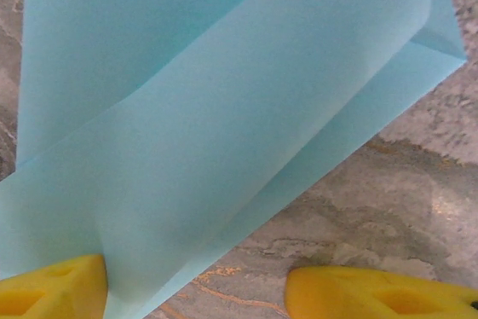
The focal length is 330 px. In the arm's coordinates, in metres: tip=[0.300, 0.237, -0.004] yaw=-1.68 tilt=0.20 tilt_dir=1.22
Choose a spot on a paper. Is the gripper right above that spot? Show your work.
Paper: at (242, 108)
Spot straight below the gripper: (210, 268)
Error right in the image ~ 0.008 m
Error up in the image ~ 0.048 m
Image right, in the arm's axes = (cos(yaw), sin(yaw)) = (cos(-1.68), sin(-1.68)) = (-0.109, -0.994)
Image up, in the arm's axes = (-sin(yaw), cos(yaw)) = (0.994, -0.109)
Move = error right * image right + error up * image up = 0.008 * (-0.109, -0.994) + 0.048 * (0.994, -0.109) = (0.047, -0.013) m
Goal = tip + move = (0.300, 0.237) + (0.047, -0.013) = (0.347, 0.224) m
Distance to move = sqrt(0.047**2 + (-0.013)**2) = 0.049 m
Lined up (within 0.02 m)? 0.049 >= 0.02, so no
